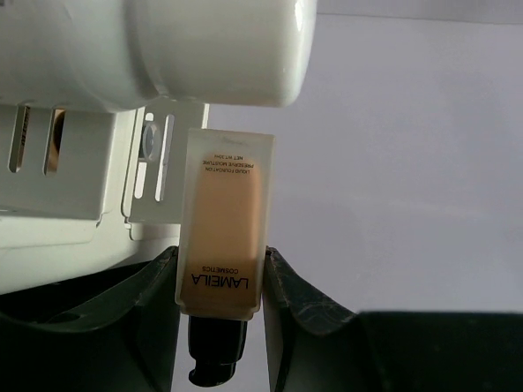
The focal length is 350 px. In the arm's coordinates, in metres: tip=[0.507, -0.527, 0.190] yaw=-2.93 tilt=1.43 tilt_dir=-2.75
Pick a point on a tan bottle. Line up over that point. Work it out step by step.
Tan bottle: at (221, 252)
Where the gripper would land: (157, 247)
Offset right in the image: about -0.018 m, ignoring height (the point only appears right of the landing spot because of the viewpoint)
Offset up in the image: about 0.020 m
Image right, in the arm's axes = (cos(yaw), sin(yaw)) = (cos(-2.93), sin(-2.93)) = (-0.978, -0.210)
Image up, in the arm's axes = (-sin(yaw), cos(yaw)) = (0.210, -0.978)
Move = offset right * image right + offset up * image up = -0.018 * (-0.978, -0.210) + 0.020 * (0.210, -0.978) = (0.022, -0.016) m
Target = tip + move = (0.507, -0.527) + (0.022, -0.016) = (0.529, -0.543) m
Distance to move = sqrt(0.022^2 + (-0.016)^2) = 0.027 m
Lined up before the move (within 0.02 m)? 0.027 >= 0.02, so no
